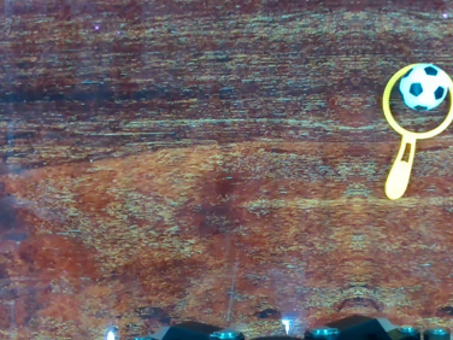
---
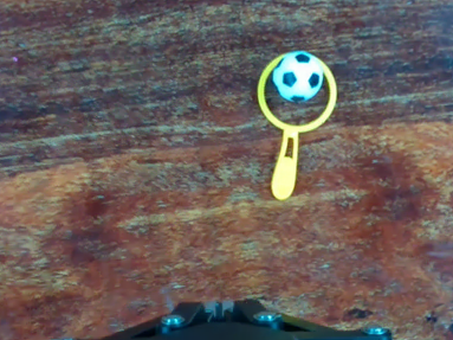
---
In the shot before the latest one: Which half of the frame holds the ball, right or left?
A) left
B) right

B) right

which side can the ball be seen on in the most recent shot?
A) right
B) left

A) right

